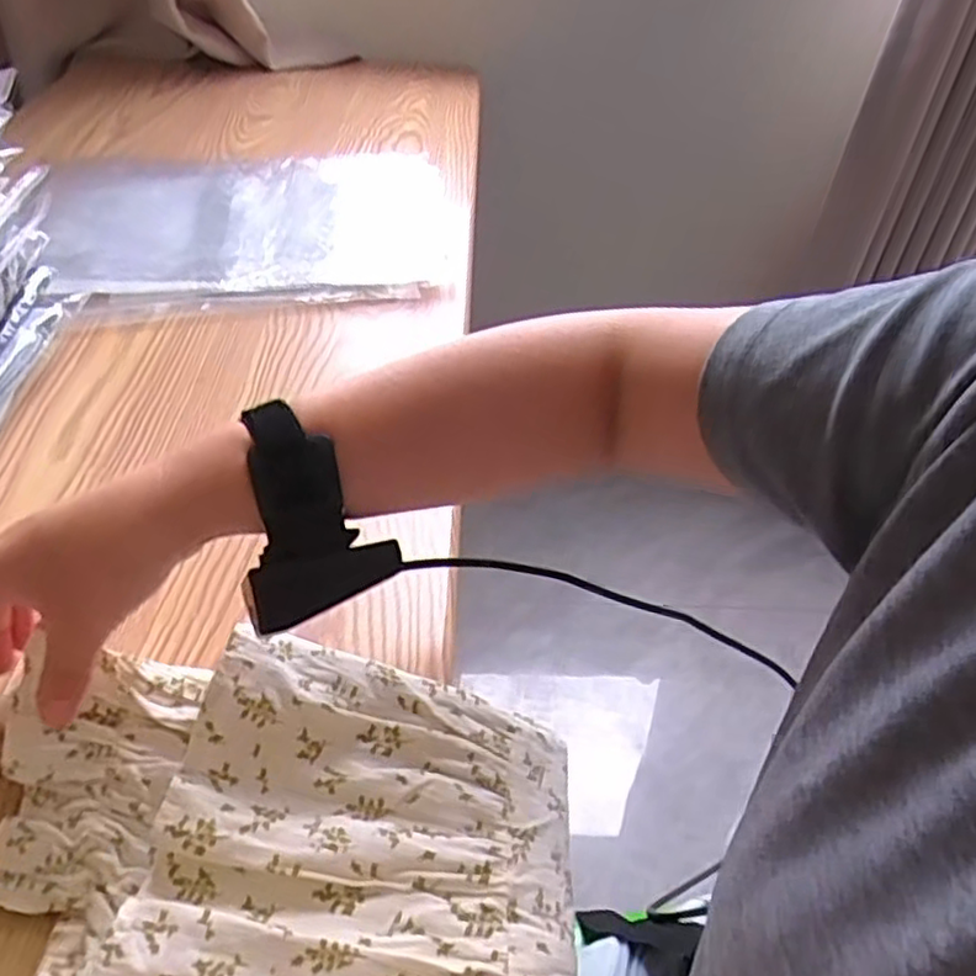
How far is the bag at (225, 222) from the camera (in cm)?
78.7
